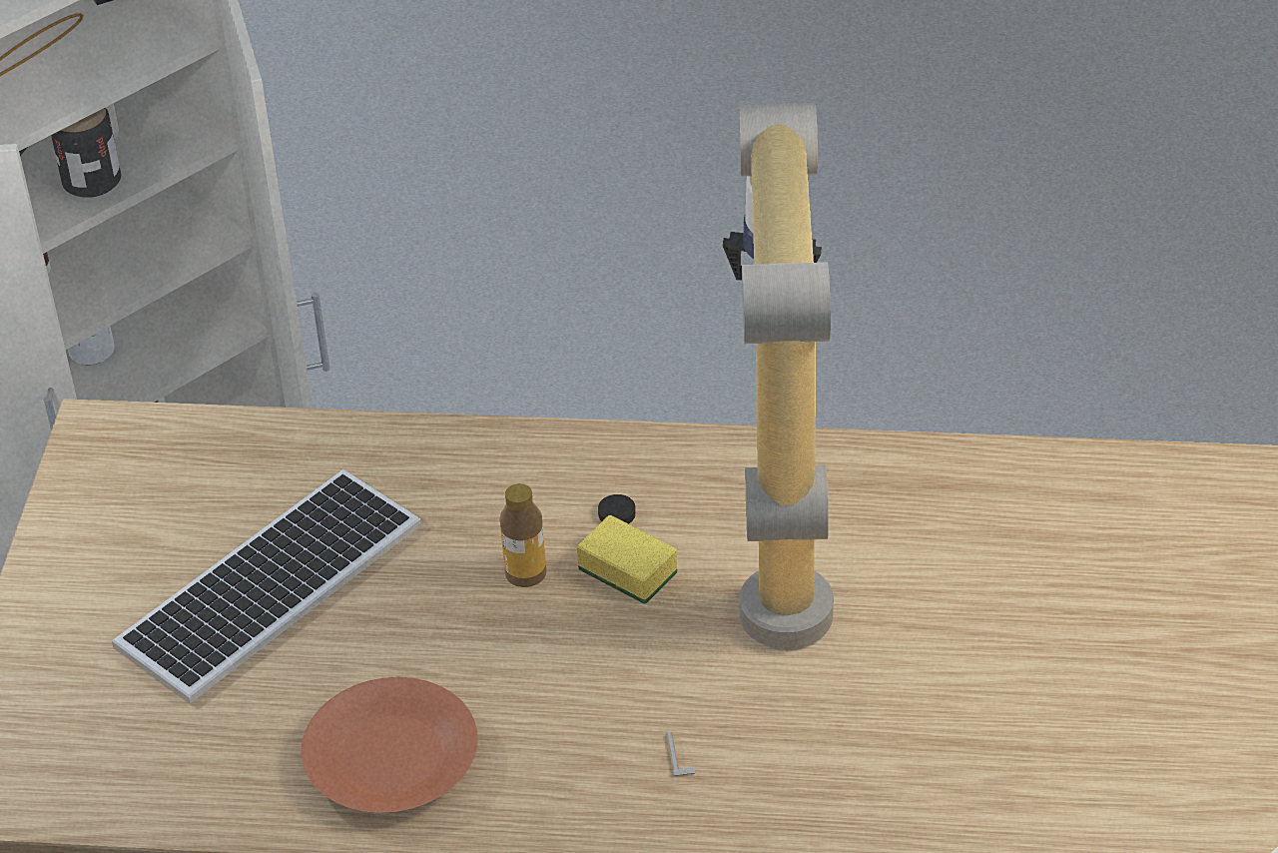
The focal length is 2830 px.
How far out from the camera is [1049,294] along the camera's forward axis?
15.698 ft

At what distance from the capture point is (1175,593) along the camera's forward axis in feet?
10.388

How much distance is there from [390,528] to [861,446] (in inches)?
22.25

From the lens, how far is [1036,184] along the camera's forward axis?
500.2 centimetres

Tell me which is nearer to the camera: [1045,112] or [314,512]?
[314,512]

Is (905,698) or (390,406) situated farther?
(390,406)

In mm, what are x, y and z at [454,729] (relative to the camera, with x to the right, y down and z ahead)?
(-198, 326, 3043)

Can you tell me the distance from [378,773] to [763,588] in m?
0.465

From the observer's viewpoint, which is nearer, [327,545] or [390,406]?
[327,545]

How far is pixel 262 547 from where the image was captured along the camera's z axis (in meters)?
3.248

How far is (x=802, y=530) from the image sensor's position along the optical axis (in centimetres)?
301.3

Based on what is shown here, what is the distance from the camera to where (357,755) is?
119.36 inches

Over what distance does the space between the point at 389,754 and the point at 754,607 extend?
1.419 feet

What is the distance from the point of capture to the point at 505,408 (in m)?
4.627

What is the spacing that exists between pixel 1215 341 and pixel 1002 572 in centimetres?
160.9

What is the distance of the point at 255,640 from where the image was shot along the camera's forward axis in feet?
10.321

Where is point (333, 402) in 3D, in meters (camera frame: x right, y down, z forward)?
(-0.501, -0.040, 4.653)

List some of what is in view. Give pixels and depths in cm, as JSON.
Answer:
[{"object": "plate", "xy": [389, 744], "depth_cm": 304.1}, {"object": "cap", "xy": [617, 507], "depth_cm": 328.2}]
